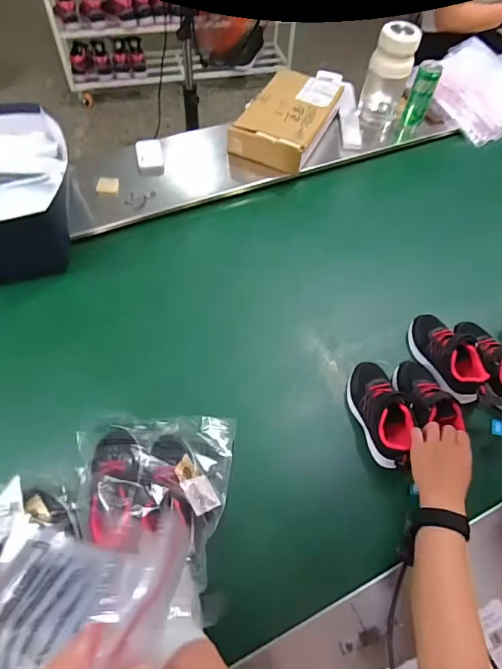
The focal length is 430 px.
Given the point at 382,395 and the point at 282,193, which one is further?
the point at 282,193

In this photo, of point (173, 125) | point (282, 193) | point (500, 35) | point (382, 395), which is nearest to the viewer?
point (382, 395)

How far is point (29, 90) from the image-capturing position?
2.15 metres

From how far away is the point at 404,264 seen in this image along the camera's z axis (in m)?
1.05

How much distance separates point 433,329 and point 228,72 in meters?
2.06

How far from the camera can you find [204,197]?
3.207ft

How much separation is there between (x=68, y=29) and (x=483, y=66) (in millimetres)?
1714

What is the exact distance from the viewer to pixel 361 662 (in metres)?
0.52

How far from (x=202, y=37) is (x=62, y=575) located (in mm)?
1771

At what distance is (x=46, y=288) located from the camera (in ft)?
2.96

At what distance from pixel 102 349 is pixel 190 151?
0.50 meters

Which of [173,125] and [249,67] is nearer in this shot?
[173,125]

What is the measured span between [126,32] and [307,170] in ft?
5.09

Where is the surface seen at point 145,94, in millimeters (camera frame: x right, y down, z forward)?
(-541, -1235, 2217)

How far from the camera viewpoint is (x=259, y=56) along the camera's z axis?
2337 mm

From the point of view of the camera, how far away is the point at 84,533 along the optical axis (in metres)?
0.53

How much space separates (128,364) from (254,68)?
6.649 ft

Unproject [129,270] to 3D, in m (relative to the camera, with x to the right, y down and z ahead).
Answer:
(-0.277, -0.145, 0.981)

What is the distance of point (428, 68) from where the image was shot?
1.00 meters

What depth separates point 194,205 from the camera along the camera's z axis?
0.98 m

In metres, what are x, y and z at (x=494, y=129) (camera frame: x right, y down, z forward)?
(0.638, -0.539, 1.132)

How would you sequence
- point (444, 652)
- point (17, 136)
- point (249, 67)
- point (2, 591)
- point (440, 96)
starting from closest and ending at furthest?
point (444, 652)
point (2, 591)
point (17, 136)
point (440, 96)
point (249, 67)
